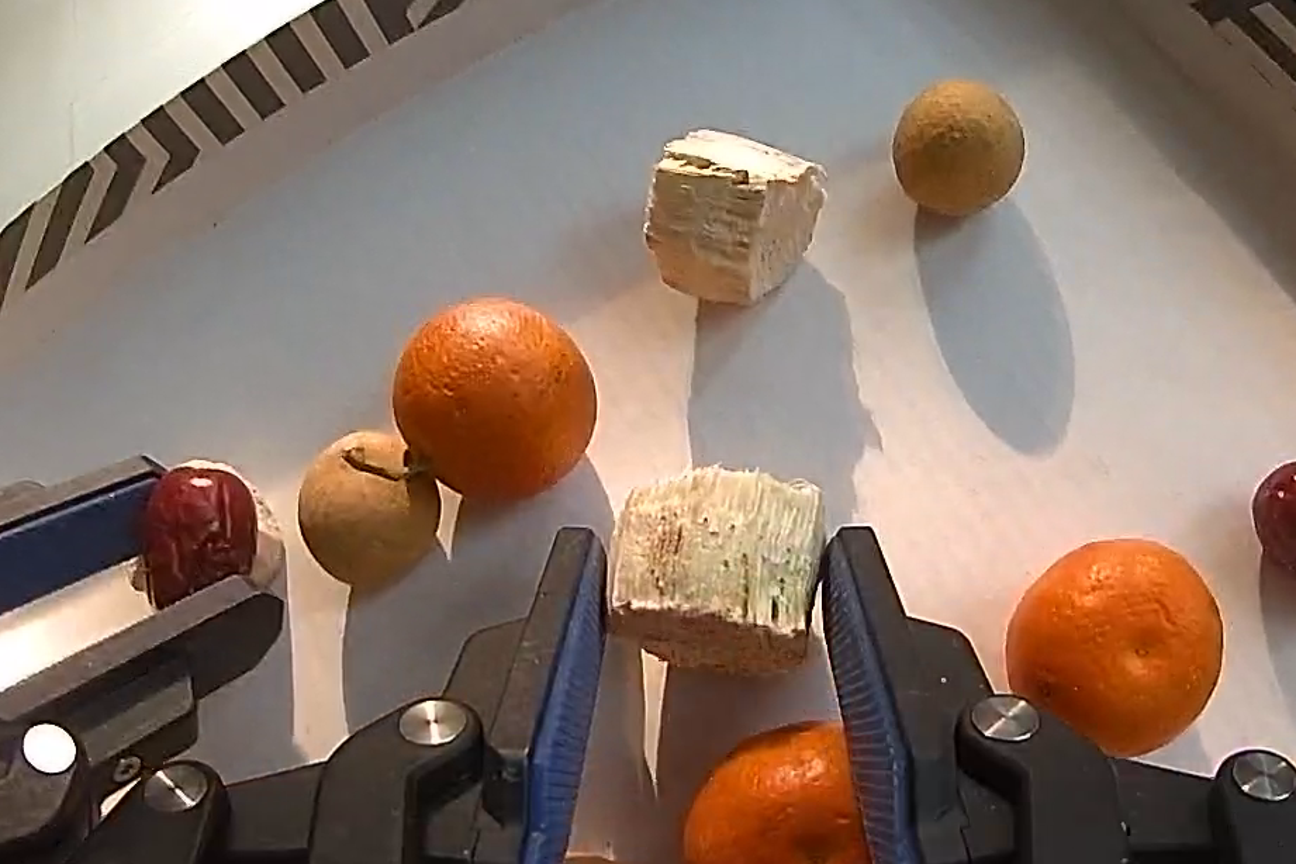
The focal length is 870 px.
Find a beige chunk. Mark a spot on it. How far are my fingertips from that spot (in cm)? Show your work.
Where the fingertips would meet: pixel (705, 576), depth ≈ 12.9 cm
Beige chunk: pixel (711, 573), depth ≈ 10.7 cm
Forward = object depth - fingertip depth = 10.7 - 12.9 = -2.2 cm
Right of the fingertips ≈ 0.0 cm
Down from the fingertips ≈ -0.7 cm
Straight-line distance = sqrt(forward^2 + right^2 + down^2) = sqrt((-2.2)^2 + 0.0^2 + (-0.7)^2) = 2.3 cm
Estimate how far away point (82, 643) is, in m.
0.142
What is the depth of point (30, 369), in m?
0.172
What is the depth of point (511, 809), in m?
0.070
